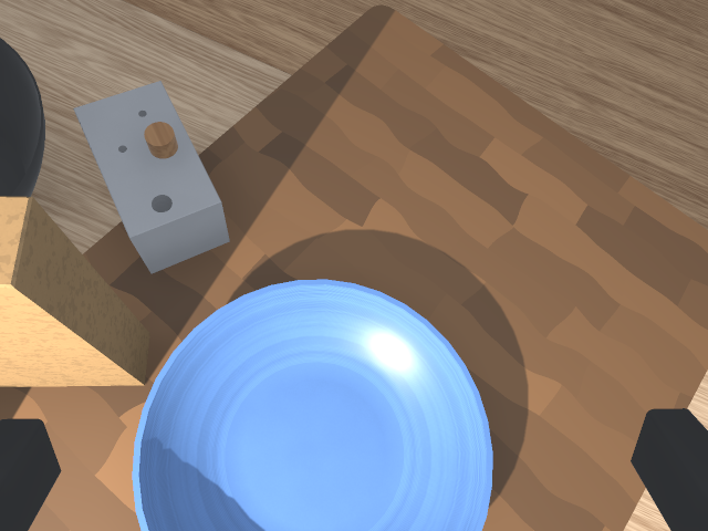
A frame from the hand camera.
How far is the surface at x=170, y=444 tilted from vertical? 46°.
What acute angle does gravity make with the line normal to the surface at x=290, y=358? 26°.
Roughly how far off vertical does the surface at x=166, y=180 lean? 90°.
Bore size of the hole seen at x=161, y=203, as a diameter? 11 mm.
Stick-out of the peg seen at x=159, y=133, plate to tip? 12 mm.
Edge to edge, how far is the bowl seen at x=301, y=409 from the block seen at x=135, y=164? 47 mm.
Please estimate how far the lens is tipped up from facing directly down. 23°.
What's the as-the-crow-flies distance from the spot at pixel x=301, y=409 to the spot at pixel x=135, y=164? 161 mm.
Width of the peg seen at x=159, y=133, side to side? 15 mm.
